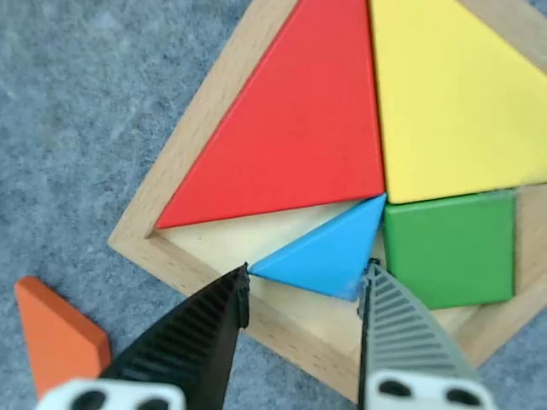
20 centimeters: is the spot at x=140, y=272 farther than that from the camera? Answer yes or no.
no
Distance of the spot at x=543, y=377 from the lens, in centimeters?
13.1
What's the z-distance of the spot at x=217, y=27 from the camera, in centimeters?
10.2
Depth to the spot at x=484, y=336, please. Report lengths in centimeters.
12.3
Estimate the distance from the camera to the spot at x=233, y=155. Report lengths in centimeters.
10.7
